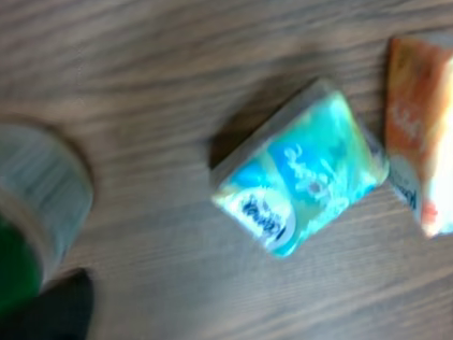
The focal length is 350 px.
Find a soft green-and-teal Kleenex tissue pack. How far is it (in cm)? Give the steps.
Position in the image: (307, 165)
Edge pixels: (235, 219), (358, 124)
Apparent size = √((358 - 235)² + (219 - 124)²) = 155 px
Actual size ≈ 6.8 cm
Distance from the camera = focal length × actual size / apparent size = 350 × 6.8 / 155 = 15.4 cm
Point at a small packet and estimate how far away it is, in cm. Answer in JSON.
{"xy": [451, 73], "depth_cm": 11.8}
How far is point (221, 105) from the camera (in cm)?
16.5
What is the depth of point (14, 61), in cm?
14.9
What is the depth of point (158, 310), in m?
0.22
